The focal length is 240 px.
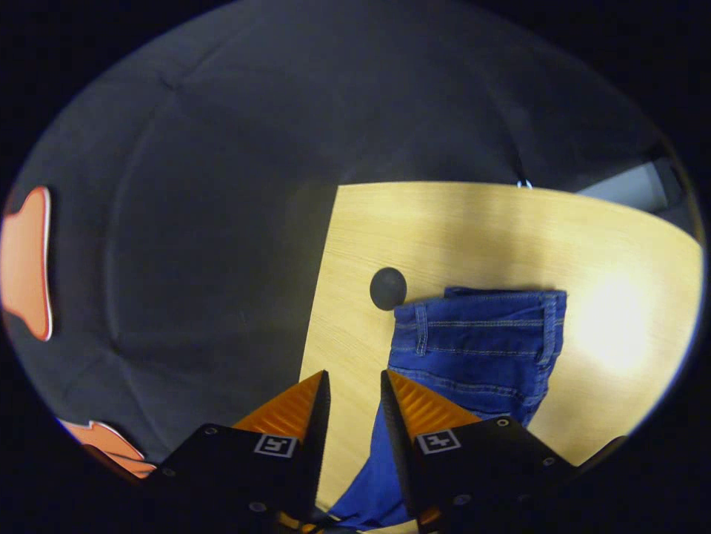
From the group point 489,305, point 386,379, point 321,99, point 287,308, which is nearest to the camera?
point 386,379

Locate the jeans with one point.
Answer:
(478, 349)

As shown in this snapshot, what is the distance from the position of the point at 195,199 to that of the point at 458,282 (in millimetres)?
332

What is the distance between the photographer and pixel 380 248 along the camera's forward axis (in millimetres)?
301

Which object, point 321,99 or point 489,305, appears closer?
point 489,305

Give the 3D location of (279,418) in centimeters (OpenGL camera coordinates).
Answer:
(-3.6, -8.3, -8.8)

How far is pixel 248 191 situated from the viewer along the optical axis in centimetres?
29.9

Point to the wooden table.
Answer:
[611, 245]

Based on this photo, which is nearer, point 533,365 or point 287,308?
point 533,365

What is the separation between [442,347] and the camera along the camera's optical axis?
0.692 ft

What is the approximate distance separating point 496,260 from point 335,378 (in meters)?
0.30

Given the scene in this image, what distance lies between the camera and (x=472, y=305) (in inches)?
7.85

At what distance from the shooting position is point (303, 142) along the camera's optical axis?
1.020ft

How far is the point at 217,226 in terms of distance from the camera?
28.3cm

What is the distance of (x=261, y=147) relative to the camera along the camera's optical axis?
28.7cm

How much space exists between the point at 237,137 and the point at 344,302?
1.031 feet

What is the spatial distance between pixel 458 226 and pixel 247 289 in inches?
12.07

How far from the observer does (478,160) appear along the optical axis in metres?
0.41

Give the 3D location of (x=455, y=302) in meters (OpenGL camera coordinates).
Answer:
(0.096, -0.038, -0.212)
